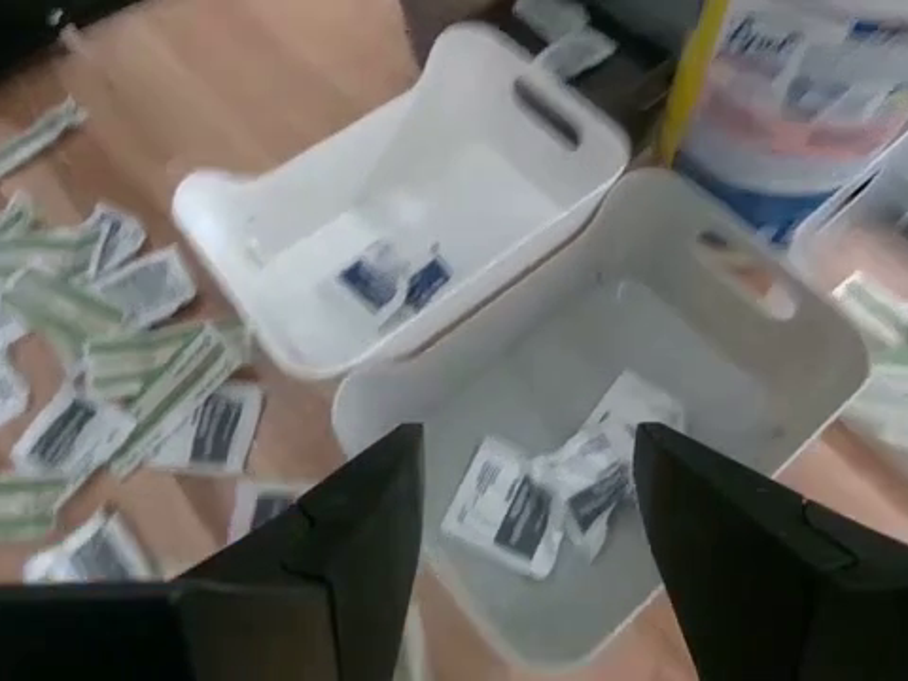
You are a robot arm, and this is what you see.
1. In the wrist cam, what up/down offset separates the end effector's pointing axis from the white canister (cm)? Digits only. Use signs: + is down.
-7.2
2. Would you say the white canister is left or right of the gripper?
right
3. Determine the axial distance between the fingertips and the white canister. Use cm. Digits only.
15.9
